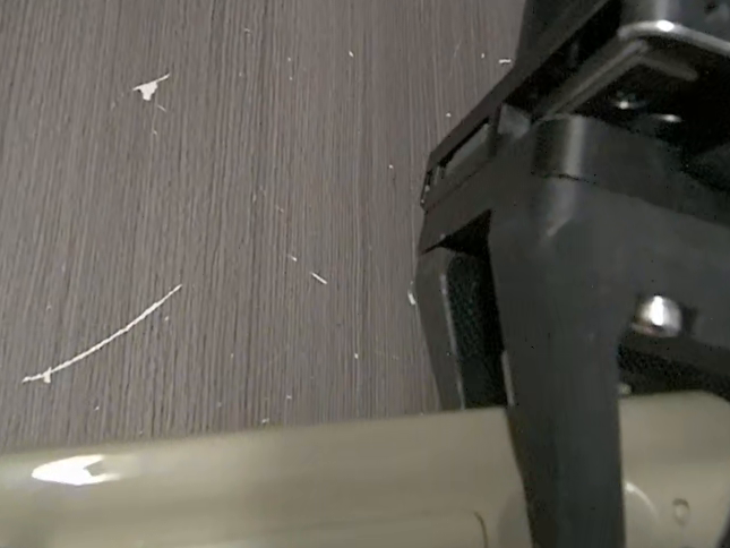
Pixel <429, 254> closer than pixel <24, 80>?
yes
Pixel <199, 262> vs pixel <585, 485>: is the first one nearer the camera?
no
Depth comparison between pixel <307, 246> and pixel <495, 121>: which is farther?
I'd go with pixel <307, 246>.
